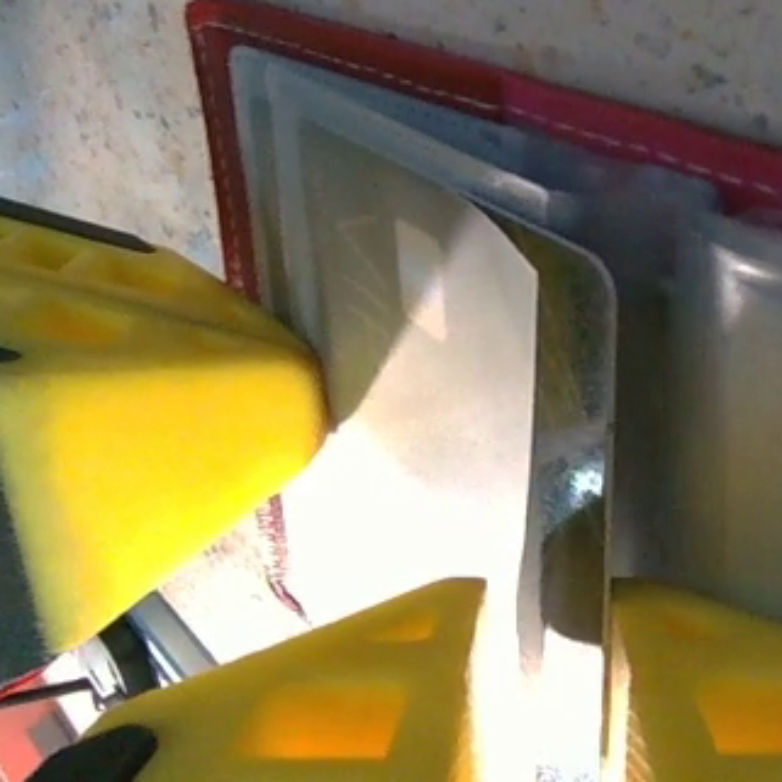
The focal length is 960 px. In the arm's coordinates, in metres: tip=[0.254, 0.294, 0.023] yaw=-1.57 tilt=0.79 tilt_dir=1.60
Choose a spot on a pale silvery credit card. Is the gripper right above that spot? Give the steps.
Pale silvery credit card: at (454, 383)
Spot straight below the gripper: (579, 596)
Error right in the image ≈ -0.020 m
Error up in the image ≈ 0.016 m
Image right, in the arm's axes = (cos(yaw), sin(yaw)) = (cos(-1.57), sin(-1.57)) = (0.001, -1.000)
Image up, in the arm's axes = (-sin(yaw), cos(yaw)) = (1.000, 0.001)
Move = error right · image right + error up · image up = -0.020 · (0.001, -1.000) + 0.016 · (1.000, 0.001) = (0.016, 0.020) m
Target = tip + move = (0.254, 0.294) + (0.016, 0.020) = (0.270, 0.314) m
Length of the move = √(0.016² + 0.020²) = 0.026 m
Lined up (within 0.02 m)? 0.026 ≥ 0.02, so no
